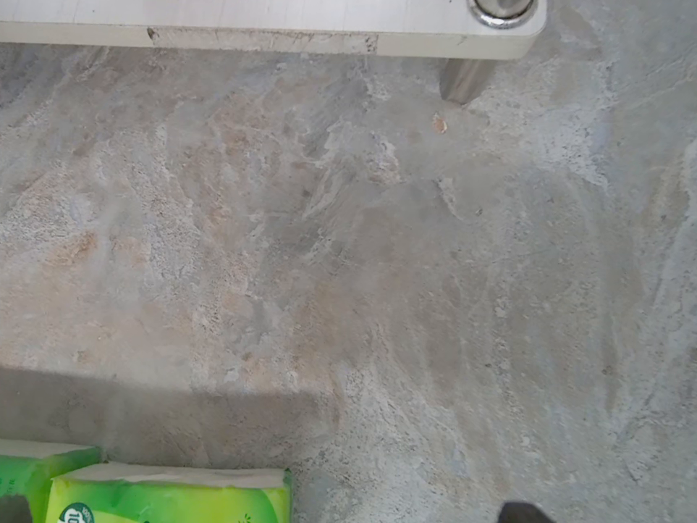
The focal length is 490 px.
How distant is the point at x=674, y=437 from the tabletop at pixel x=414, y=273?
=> Around 13.6 cm.
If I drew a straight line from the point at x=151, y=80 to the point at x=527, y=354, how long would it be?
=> Around 27.1 cm.
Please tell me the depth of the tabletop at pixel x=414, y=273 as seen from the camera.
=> Around 27.8 cm.
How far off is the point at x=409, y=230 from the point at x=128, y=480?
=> Around 18.4 cm.
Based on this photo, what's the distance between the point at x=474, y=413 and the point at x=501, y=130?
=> Around 15.0 cm.
